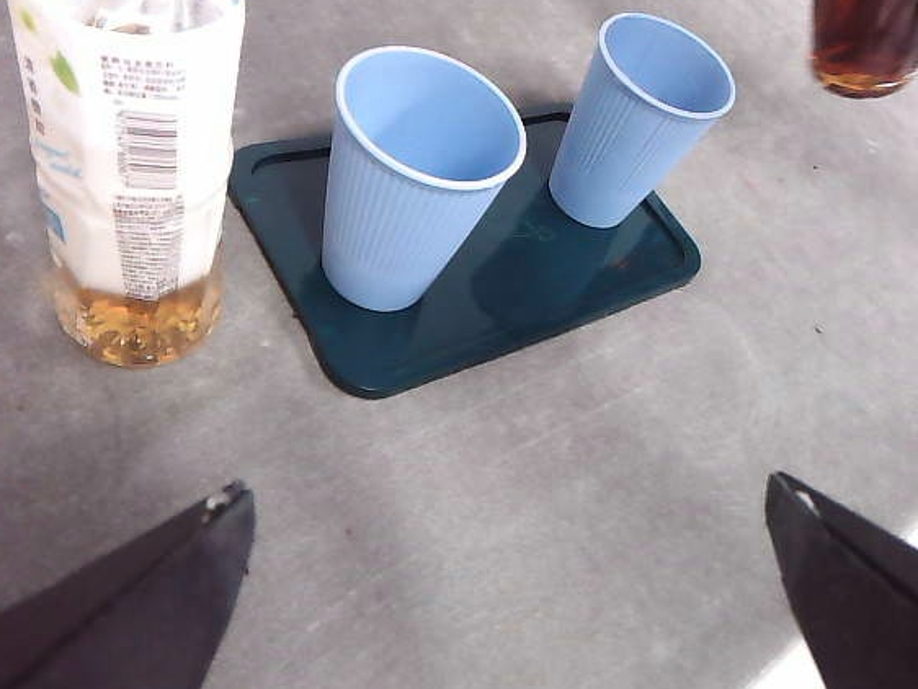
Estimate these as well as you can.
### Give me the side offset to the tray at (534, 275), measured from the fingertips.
1.3 cm right

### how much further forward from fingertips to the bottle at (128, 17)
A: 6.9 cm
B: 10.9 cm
B: 10.9 cm

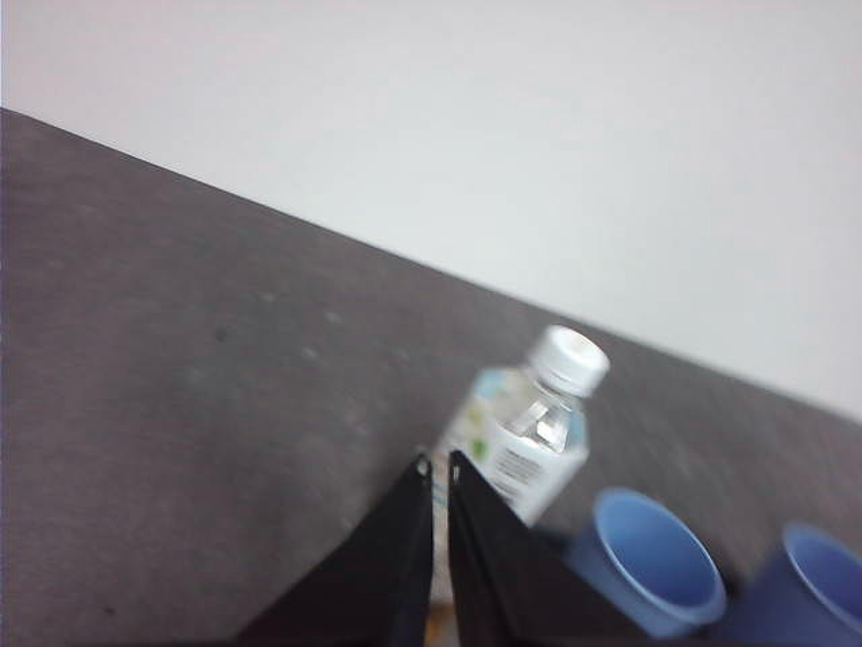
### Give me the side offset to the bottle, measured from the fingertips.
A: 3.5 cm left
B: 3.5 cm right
B: 3.5 cm right

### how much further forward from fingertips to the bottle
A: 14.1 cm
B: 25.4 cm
A: 14.1 cm

